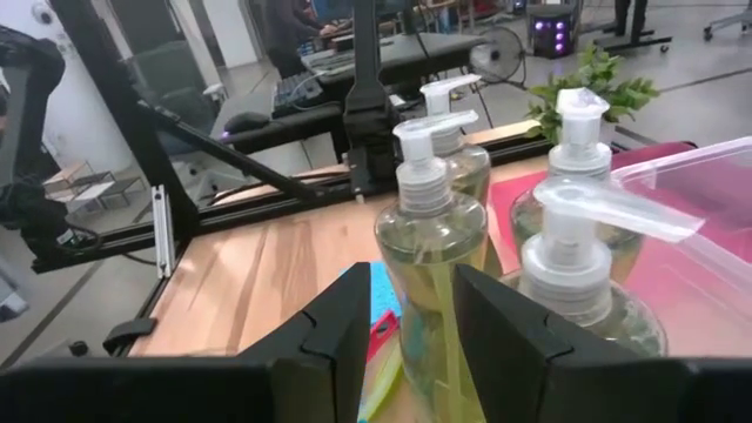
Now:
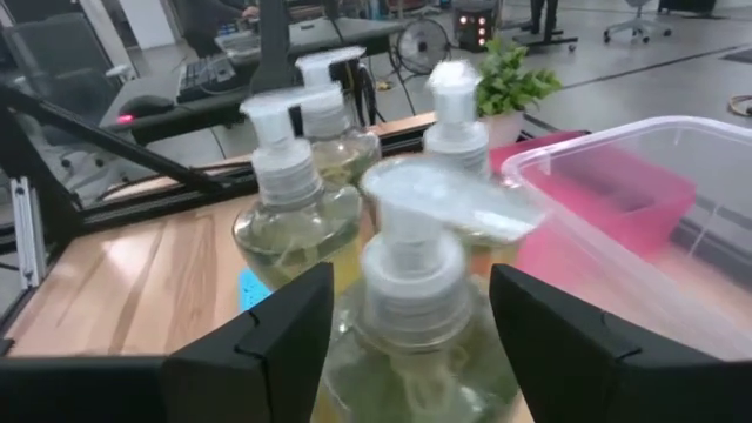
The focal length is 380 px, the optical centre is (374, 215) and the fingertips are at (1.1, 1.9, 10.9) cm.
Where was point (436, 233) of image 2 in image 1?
[590, 237]
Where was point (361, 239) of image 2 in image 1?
[486, 245]
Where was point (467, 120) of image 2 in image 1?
[592, 141]
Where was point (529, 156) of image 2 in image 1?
[633, 170]
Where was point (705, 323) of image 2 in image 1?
out of view
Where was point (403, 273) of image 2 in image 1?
[561, 267]
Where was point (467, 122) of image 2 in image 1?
[591, 143]
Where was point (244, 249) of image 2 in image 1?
[386, 249]
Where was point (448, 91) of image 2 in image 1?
[575, 117]
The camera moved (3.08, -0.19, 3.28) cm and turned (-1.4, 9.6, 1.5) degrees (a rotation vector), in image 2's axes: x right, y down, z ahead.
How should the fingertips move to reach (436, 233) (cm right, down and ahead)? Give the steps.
Same point in image 1: (590, 237)
Lens distortion: small
With the camera's turn undone = (590, 237) rotated by (1.4, -9.6, -1.5) degrees = (513, 222)
Shift in x = 513 − 436 = 77 px
Pixels from centre = 513 − 374 = 139 px
Depth = (focal length × move right − pixels from centre × move ahead) / shift = (380 × 3.08 − 139 × 3.28) / 77 = (1170.4 − 455.92) / 77 = 714.48 / 77 = 9.3 cm
Right of the camera = (x − centre x) × depth / focal length = (436 − 374) × 9.3 / 380 = 1.5 cm
Down from the camera = (y − centre y) × depth / focal length = (233 − 215) × 9.3 / 380 = 0.4 cm
Offset = (right, down, depth) − fingertips = (1.5, 0.4, 9.3) − (1.1, 1.9, 10.9) = (0.4, -1.5, -1.6) cm
Is that point where the fingertips would close? no
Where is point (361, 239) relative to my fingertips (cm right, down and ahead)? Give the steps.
Same point in image 1: (486, 245)
Lens distortion: small
With the camera's turn undone = (486, 245) rotated by (1.4, -9.6, -1.5) degrees = (420, 233)
Shift in x = 420 − 361 = 59 px
Pixels from centre = 420 − 374 = 46 px
Depth = (focal length × move right − pixels from centre × move ahead) / shift = (380 × 3.08 − 46 × 3.28) / 59 = (1170.4 − 150.88) / 59 = 1019.52 / 59 = 17.3 cm
Right of the camera = (x − centre x) × depth / focal length = (361 − 374) × 17.3 / 380 = -0.6 cm
Down from the camera = (y − centre y) × depth / focal length = (239 − 215) × 17.3 / 380 = 1.1 cm
Offset = (right, down, depth) − fingertips = (-0.6, 1.1, 17.3) − (1.1, 1.9, 10.9) = (-1.7, -0.8, 6.4) cm
Is that point where the fingertips would close? no
